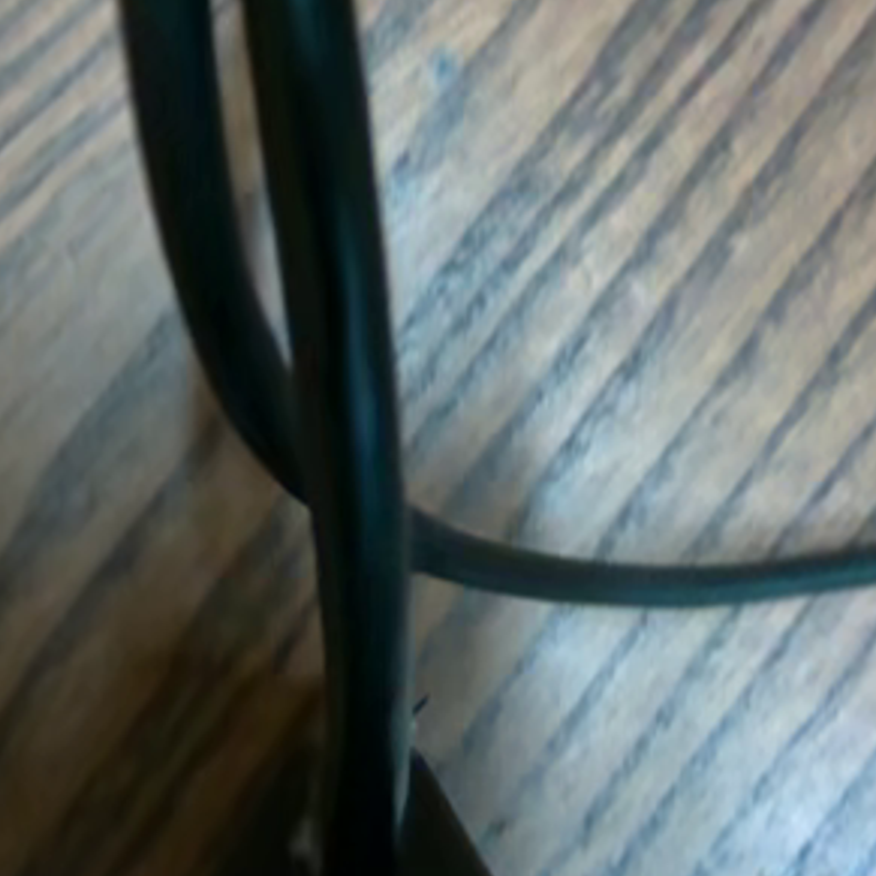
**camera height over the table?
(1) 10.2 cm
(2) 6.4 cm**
1

